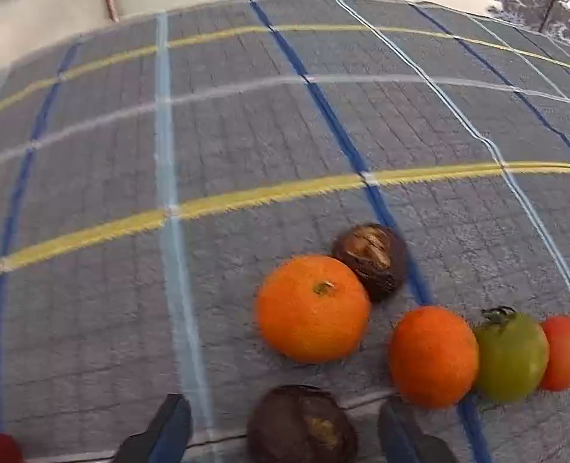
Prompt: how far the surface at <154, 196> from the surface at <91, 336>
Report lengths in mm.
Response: 80 millimetres

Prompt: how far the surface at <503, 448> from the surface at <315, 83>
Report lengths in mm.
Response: 252 millimetres

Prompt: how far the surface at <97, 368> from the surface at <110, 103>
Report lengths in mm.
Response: 201 millimetres

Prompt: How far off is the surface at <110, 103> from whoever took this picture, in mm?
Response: 245 millimetres

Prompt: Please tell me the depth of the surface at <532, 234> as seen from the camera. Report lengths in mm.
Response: 182 millimetres

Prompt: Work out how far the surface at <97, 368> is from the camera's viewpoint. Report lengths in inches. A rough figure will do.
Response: 5 inches

